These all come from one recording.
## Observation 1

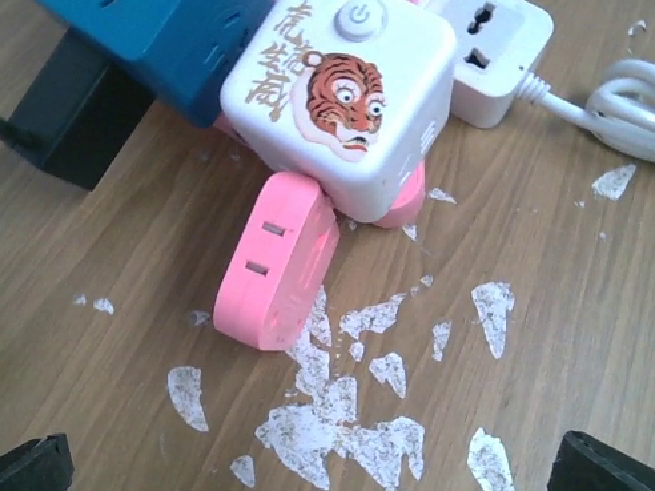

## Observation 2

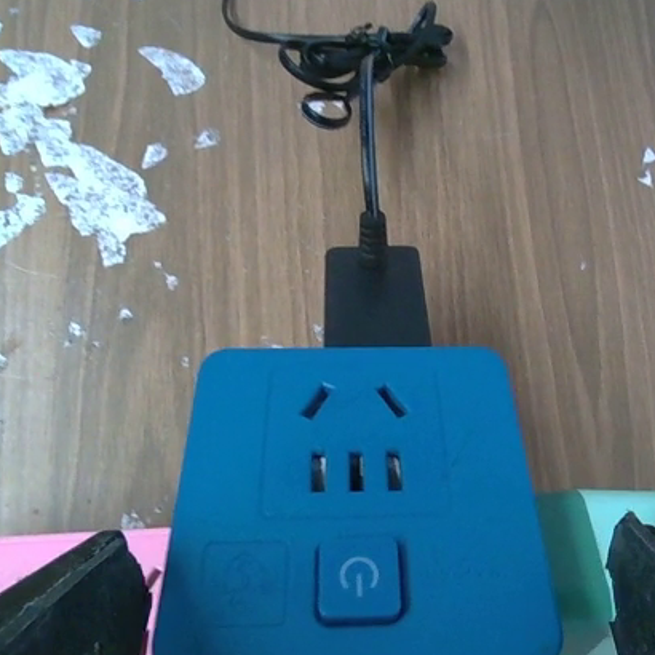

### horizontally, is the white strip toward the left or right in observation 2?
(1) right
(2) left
2

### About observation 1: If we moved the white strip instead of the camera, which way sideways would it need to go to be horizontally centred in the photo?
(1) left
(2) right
1

